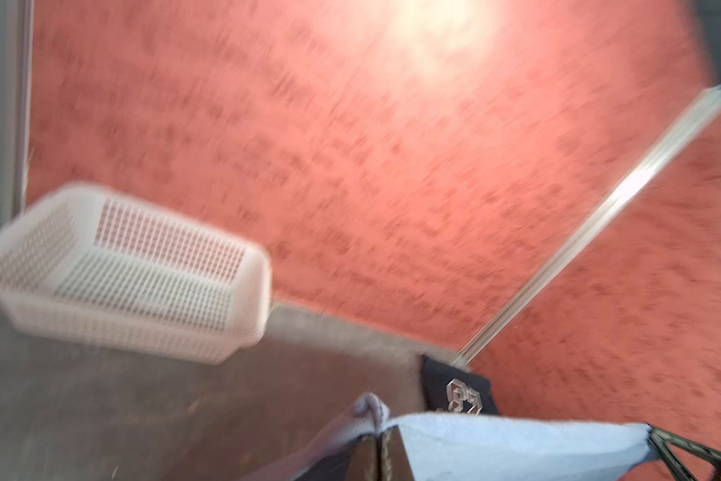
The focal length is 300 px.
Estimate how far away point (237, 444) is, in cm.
47.3
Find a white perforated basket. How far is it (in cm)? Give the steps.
Location: (117, 275)
Opposite edges: (106, 347), (132, 197)
Size in the image = sqrt((132 - 106)^2 + (347 - 197)^2) = 152 px
True size: about 26.1 cm
Distance from the camera = focal length * true size / size in the image = 300 * 26.1 / 152 = 51.5 cm
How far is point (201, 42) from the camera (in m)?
0.471
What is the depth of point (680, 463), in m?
0.328
